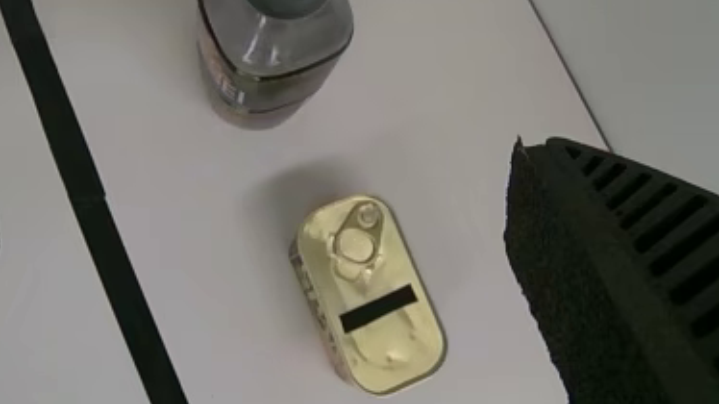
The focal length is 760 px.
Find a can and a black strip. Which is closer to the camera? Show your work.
Can: pixel (383, 331), depth: about 38.9 cm
Black strip: pixel (70, 152), depth: about 43.4 cm
Depths: 38.9 < 43.4
Closer to the camera: can
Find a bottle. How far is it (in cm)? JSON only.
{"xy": [275, 27], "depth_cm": 32.6}
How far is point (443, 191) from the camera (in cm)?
46.1
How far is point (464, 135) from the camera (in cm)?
47.4
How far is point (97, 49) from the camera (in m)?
0.45
